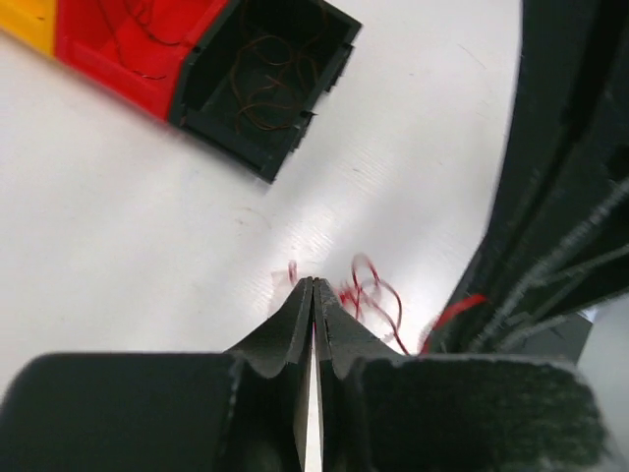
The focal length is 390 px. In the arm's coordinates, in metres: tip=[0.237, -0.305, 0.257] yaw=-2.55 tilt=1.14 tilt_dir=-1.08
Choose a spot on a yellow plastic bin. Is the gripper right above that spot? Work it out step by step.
Yellow plastic bin: at (29, 20)
Where the gripper would land: (263, 316)
Error right in the picture: about -0.226 m
Error up in the picture: about 0.260 m
Picture right, in the arm's axes = (cos(yaw), sin(yaw)) = (cos(-2.55), sin(-2.55)) = (-0.830, -0.558)
Picture up, in the arm's axes = (-sin(yaw), cos(yaw)) = (0.558, -0.830)
Move = error right * picture right + error up * picture up = -0.226 * (-0.830, -0.558) + 0.260 * (0.558, -0.830) = (0.333, -0.090) m
New position = tip + move = (0.237, -0.305) + (0.333, -0.090) = (0.570, -0.395) m
Distance to move = sqrt(0.333^2 + (-0.090)^2) = 0.345 m
Lined up (within 0.02 m)? 0.345 >= 0.02, so no
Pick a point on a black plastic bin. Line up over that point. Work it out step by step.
Black plastic bin: at (254, 78)
Where the gripper would land: (263, 316)
Error right in the picture: about -0.021 m
Error up in the picture: about 0.260 m
Picture right, in the arm's axes = (cos(yaw), sin(yaw)) = (cos(-2.55), sin(-2.55)) = (-0.830, -0.558)
Picture up, in the arm's axes = (-sin(yaw), cos(yaw)) = (0.558, -0.830)
Move = error right * picture right + error up * picture up = -0.021 * (-0.830, -0.558) + 0.260 * (0.558, -0.830) = (0.163, -0.204) m
New position = tip + move = (0.237, -0.305) + (0.163, -0.204) = (0.400, -0.509) m
Distance to move = sqrt(0.163^2 + (-0.204)^2) = 0.261 m
Lined up before moving (within 0.02 m)? 0.261 >= 0.02, so no
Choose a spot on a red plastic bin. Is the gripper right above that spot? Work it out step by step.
Red plastic bin: at (132, 44)
Where the gripper would land: (263, 316)
Error right in the picture: about -0.150 m
Error up in the picture: about 0.280 m
Picture right, in the arm's axes = (cos(yaw), sin(yaw)) = (cos(-2.55), sin(-2.55)) = (-0.830, -0.558)
Picture up, in the arm's axes = (-sin(yaw), cos(yaw)) = (0.558, -0.830)
Move = error right * picture right + error up * picture up = -0.150 * (-0.830, -0.558) + 0.280 * (0.558, -0.830) = (0.281, -0.149) m
New position = tip + move = (0.237, -0.305) + (0.281, -0.149) = (0.518, -0.454) m
Distance to move = sqrt(0.281^2 + (-0.149)^2) = 0.318 m
Lined up (within 0.02 m)? 0.318 >= 0.02, so no
